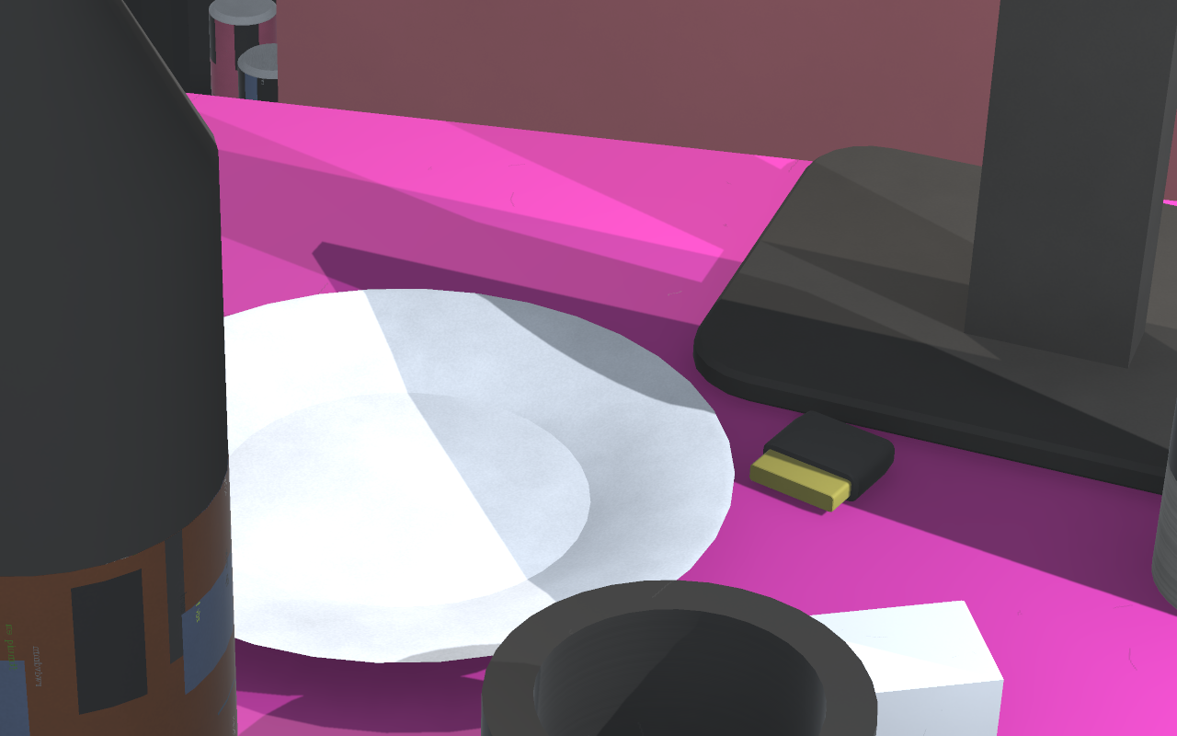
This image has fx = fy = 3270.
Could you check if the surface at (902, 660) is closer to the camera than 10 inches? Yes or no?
No
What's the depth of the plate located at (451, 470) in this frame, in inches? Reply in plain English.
The distance between the camera and the plate located at (451, 470) comes out to 39.7 inches.
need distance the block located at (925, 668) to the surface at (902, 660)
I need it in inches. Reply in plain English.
The 3D distance between the block located at (925, 668) and the surface at (902, 660) comes to 0.3 inches.
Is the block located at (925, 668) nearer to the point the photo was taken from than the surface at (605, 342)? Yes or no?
Yes
